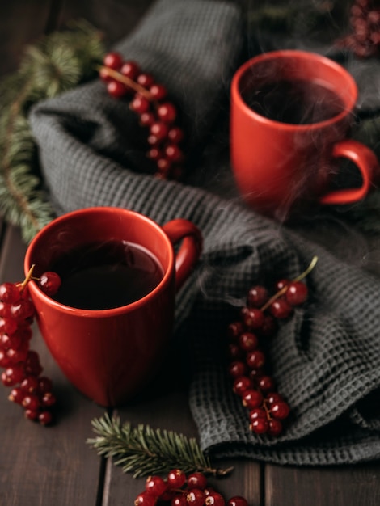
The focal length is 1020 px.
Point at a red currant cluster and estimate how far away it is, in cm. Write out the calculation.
Position in the image: (255, 353)
Endpoints: (253, 431), (279, 280)
Apparent size = √((279 - 253)² + (431 - 280)²) = 153 px
True size ≈ 9.2 cm
Distance = focal length · true size / apparent size = 1020 · 9.2 / 153 = 61.3 cm
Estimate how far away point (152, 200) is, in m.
0.647
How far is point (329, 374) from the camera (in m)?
0.588
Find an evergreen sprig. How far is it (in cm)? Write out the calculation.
Position in the image: (149, 449)
Endpoints: (89, 439), (231, 470)
Apparent size = √((231 - 89)² + (470 - 439)²) = 145 px
True size ≈ 8.3 cm
Distance = focal length · true size / apparent size = 1020 · 8.3 / 145 = 58.4 cm
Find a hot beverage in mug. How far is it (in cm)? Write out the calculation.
Position in the image: (294, 102)
Endpoints: (242, 98), (344, 105)
Apparent size = √((344 - 242)² + (105 - 98)²) = 102 px
True size ≈ 6.7 cm
Distance = focal length · true size / apparent size = 1020 · 6.7 / 102 = 67.0 cm
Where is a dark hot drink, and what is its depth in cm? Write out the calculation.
Position in the image: (106, 275)
Endpoints: (62, 281), (161, 267)
Apparent size = √((161 - 62)² + (281 - 267)²) = 100 px
True size ≈ 5.7 cm
Distance = focal length · true size / apparent size = 1020 · 5.7 / 100 = 58.1 cm
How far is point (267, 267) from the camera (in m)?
0.628
